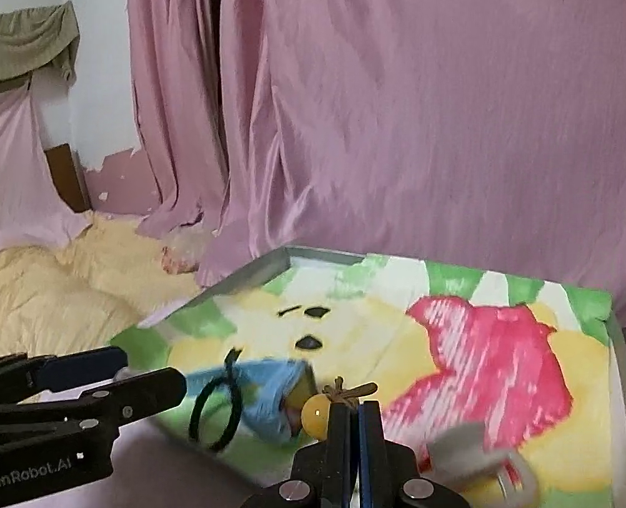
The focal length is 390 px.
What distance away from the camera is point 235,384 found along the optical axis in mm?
227

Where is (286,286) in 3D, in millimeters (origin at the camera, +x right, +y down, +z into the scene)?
(-27, 33, 395)

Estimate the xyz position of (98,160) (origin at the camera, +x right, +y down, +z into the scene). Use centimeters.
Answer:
(-130.3, -61.6, 204.0)

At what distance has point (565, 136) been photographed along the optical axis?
0.714 m

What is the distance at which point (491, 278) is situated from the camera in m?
0.316

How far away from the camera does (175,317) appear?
31.3 centimetres

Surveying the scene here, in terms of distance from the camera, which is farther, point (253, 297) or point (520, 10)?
point (520, 10)

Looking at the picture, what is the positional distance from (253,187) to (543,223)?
73.5 centimetres

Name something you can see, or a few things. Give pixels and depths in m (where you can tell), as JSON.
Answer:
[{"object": "tray", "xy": [280, 263], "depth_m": 0.421}, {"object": "yellow bead", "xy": [315, 415]}, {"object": "whitish blurred accessory", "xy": [480, 456], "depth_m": 0.153}, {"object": "black hair tie", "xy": [214, 412]}]

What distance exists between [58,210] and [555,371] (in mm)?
2482

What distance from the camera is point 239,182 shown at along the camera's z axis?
1.152m

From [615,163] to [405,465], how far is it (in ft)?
3.023

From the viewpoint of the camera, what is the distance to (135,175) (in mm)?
1854

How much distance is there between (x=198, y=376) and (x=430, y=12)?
3.053 ft

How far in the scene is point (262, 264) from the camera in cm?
40.6

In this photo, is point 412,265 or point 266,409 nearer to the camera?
point 266,409

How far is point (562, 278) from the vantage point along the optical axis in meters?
0.802

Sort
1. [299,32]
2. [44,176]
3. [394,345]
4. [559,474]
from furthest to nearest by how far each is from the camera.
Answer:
[44,176] → [299,32] → [394,345] → [559,474]
